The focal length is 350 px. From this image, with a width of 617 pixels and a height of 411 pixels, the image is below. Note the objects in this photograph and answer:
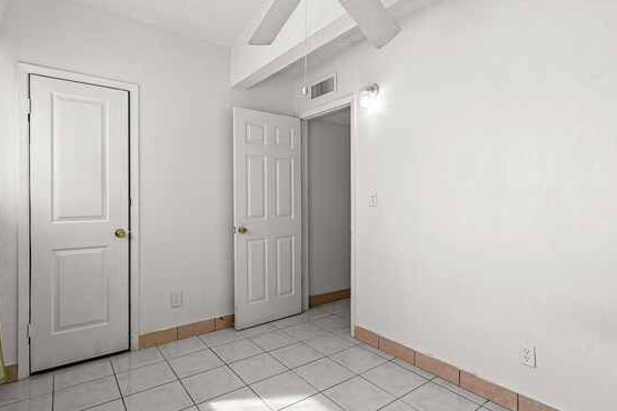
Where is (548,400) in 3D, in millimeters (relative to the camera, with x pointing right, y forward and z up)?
(1233, 1791, -1002)

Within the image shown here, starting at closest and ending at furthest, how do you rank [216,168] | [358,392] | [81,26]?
1. [358,392]
2. [81,26]
3. [216,168]

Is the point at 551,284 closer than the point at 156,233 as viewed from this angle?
Yes

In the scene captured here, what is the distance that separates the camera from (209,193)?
3.13 meters

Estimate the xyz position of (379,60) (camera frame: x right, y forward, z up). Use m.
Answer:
(0.55, 2.68, 1.13)

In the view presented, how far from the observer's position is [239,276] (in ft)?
10.4

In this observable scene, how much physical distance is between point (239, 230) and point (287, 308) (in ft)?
3.17

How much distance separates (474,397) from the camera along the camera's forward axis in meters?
2.06

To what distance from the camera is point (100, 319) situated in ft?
8.55

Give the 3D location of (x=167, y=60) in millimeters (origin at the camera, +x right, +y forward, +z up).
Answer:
(-1189, 2891, 1220)

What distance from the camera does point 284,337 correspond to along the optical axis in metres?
3.00

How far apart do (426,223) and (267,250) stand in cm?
158

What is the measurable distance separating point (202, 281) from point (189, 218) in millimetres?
586

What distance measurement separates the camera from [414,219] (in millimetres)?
2446

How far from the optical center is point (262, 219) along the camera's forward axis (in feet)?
10.9

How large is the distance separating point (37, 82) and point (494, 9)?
9.71ft

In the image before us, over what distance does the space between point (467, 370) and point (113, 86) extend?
10.5 feet

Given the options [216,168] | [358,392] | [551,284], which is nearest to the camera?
[551,284]

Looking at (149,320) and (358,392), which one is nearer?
(358,392)

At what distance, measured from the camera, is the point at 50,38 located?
2.40m

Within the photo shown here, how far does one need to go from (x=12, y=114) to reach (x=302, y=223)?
8.26 ft

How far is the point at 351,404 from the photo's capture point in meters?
2.00

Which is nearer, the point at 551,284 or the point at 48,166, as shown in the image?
the point at 551,284
